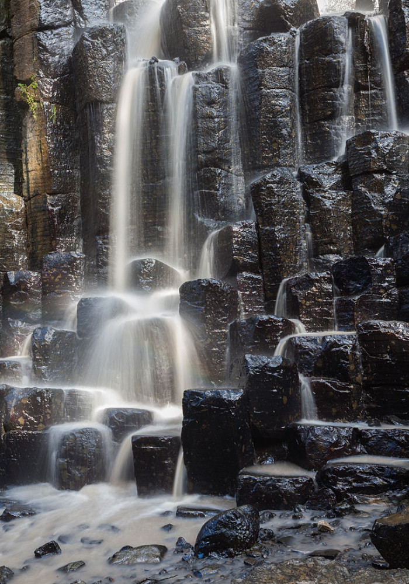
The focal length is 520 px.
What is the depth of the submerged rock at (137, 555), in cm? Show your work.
Opposite edges: (109, 557), (165, 555)
True size ≈ 36.5 cm
Size in the image = sqrt((165 - 109)^2 + (557 - 555)^2) = 56 px
Distance from the camera = focal length * true size / size in the image = 520 * 36.5 / 56 = 338.9 cm
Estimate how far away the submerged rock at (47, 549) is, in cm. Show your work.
Opposite edges: (34, 552), (60, 547)
True size ≈ 19.0 cm
Size in the image = sqrt((60 - 34)^2 + (552 - 547)^2) = 26 px
Distance from the camera = focal length * true size / size in the image = 520 * 19.0 / 26 = 380.0 cm
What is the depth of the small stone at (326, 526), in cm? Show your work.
Opposite edges: (316, 527), (333, 527)
True size ≈ 11.5 cm
Size in the image = 333 - 316 = 17 px
Distance from the camera = focal length * true size / size in the image = 520 * 11.5 / 17 = 351.8 cm
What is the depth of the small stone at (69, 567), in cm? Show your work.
Opposite edges: (58, 570), (85, 563)
True size ≈ 17.9 cm
Size in the image = sqrt((85 - 58)^2 + (570 - 563)^2) = 28 px
Distance from the camera = focal length * true size / size in the image = 520 * 17.9 / 28 = 332.4 cm
